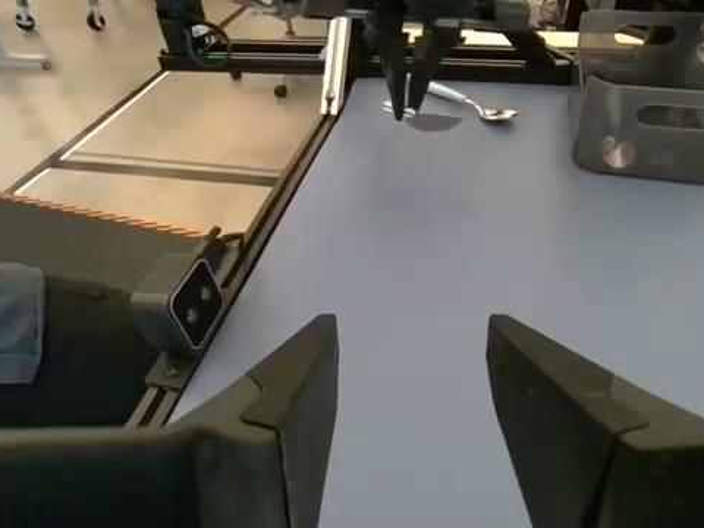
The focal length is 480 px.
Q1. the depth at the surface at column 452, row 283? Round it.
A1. 33 cm from the camera.

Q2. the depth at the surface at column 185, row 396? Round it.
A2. 28 cm from the camera.

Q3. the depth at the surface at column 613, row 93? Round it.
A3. 36 cm from the camera.

